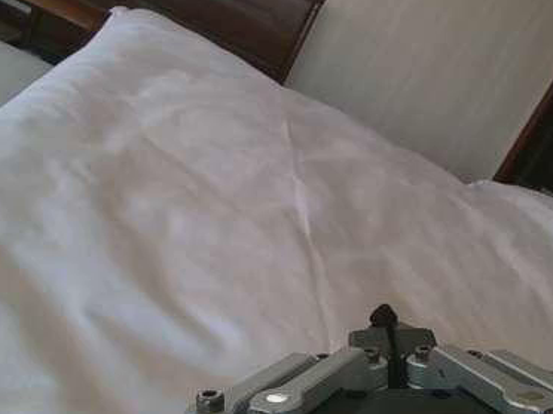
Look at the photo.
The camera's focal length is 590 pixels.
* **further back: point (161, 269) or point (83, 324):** point (161, 269)
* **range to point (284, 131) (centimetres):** 90.2
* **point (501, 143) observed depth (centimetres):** 362.0
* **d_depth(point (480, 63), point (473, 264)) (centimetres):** 266.3
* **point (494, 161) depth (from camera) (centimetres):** 366.3
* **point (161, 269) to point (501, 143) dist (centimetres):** 358.0
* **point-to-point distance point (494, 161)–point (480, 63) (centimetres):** 64.8
